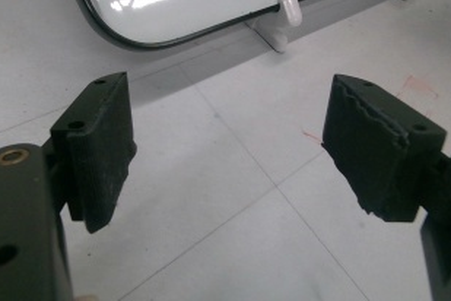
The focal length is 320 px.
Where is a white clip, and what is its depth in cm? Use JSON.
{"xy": [270, 25], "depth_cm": 20.8}
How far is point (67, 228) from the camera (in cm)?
13.0
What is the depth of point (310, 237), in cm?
15.1
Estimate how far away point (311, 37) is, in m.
0.235
